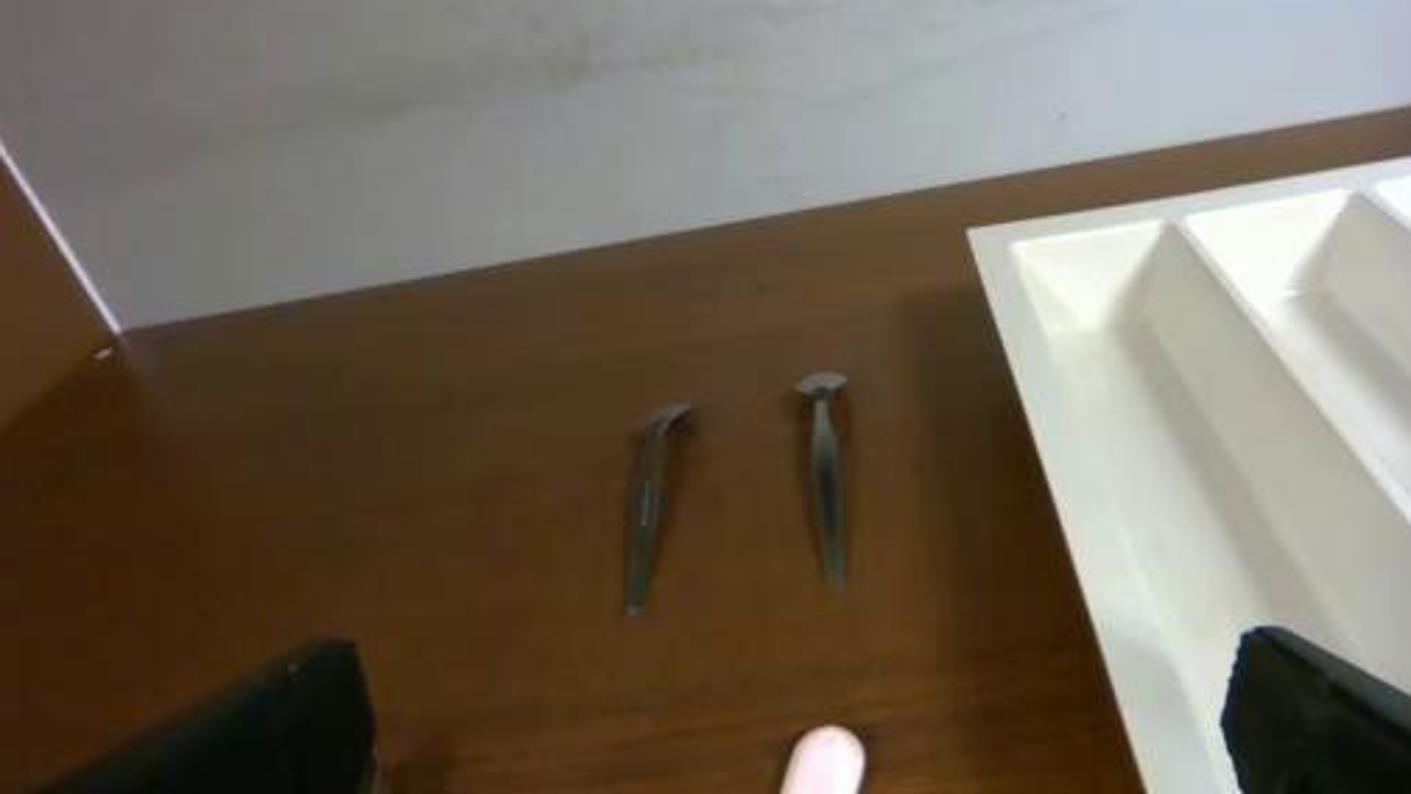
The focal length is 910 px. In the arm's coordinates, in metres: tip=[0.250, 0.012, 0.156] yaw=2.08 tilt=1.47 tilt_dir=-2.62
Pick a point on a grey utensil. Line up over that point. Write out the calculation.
Grey utensil: at (822, 384)
Where the gripper would land: below the picture
Offset right in the picture ≈ -0.020 m
Offset up in the picture ≈ 0.297 m
Picture right, in the arm's axes = (cos(yaw), sin(yaw)) = (cos(2.08), sin(2.08)) = (-0.487, 0.873)
Picture up, in the arm's axes = (-sin(yaw), cos(yaw)) = (-0.873, -0.487)
Move = offset right × picture right + offset up × picture up = -0.020 × (-0.487, 0.873) + 0.297 × (-0.873, -0.487) = (-0.250, -0.162) m
Target = tip + move = (0.250, 0.012) + (-0.250, -0.162) = (0.000, -0.150) m
Length of the move = √((-0.250)² + (-0.162)²) = 0.298 m
Lined up to begin with (within 0.02 m)? 0.298 ≥ 0.02, so no
